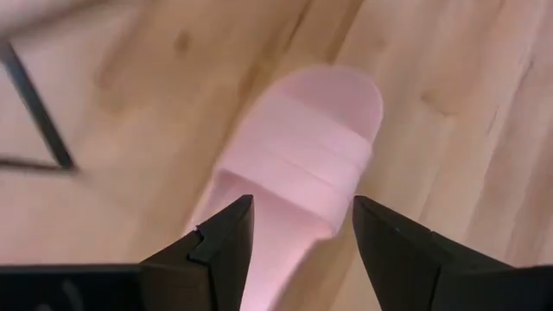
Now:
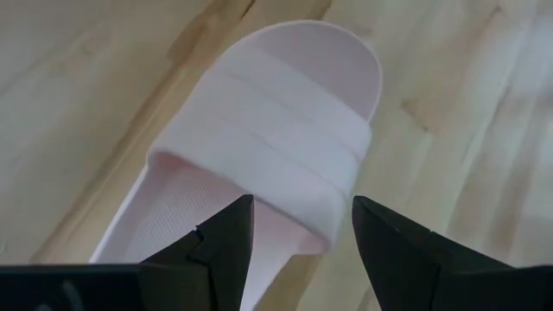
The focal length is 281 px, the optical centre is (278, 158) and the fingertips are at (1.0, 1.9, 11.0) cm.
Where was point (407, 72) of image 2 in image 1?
[422, 69]
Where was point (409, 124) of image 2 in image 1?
[429, 113]
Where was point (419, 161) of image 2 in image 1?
[442, 143]
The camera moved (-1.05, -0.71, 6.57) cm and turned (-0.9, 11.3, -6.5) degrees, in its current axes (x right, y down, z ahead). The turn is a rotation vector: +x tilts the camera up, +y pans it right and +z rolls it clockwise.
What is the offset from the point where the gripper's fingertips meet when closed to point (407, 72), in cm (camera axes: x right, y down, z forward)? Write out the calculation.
Match in image 1: (422, 69)
Lens distortion: small
With the camera's turn undone = (422, 69) rotated by (0.9, -11.3, 6.5) degrees = (367, 84)
Shift in x = 367 − 407 = -40 px
Pixels from centre = 367 − 278 = 89 px
Depth = (focal length × move right − pixels from centre × move ahead) / shift = (281 × (-1.05) − 89 × 6.57) / (-40) = (-295.05 − 584.73) / (-40) = -879.78 / (-40) = 22.0 cm
Right of the camera = (x − centre x) × depth / focal length = (407 − 278) × 22.0 / 281 = 10.1 cm
Down from the camera = (y − centre y) × depth / focal length = (72 − 158) × 22.0 / 281 = -6.7 cm
From the fingertips = (right, down, depth) − fingertips = (10.1, -6.7, 22.0) − (1.0, 1.9, 11.0) = (9.1, -8.6, 11.0) cm
Between the fingers? no
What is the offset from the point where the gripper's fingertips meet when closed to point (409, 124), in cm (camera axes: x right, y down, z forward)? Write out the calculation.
Match in image 1: (429, 113)
Lens distortion: small
With the camera's turn undone = (429, 113) rotated by (0.9, -11.3, 6.5) degrees = (368, 125)
Shift in x = 368 − 409 = -41 px
Pixels from centre = 368 − 278 = 90 px
Depth = (focal length × move right − pixels from centre × move ahead) / shift = (281 × (-1.05) − 90 × 6.57) / (-41) = (-295.05 − 591.3) / (-41) = -886.35 / (-41) = 21.6 cm
Right of the camera = (x − centre x) × depth / focal length = (409 − 278) × 21.6 / 281 = 10.1 cm
Down from the camera = (y − centre y) × depth / focal length = (124 − 158) × 21.6 / 281 = -2.6 cm
From the fingertips = (right, down, depth) − fingertips = (10.1, -2.6, 21.6) − (1.0, 1.9, 11.0) = (9.1, -4.5, 10.6) cm
Between the fingers? no
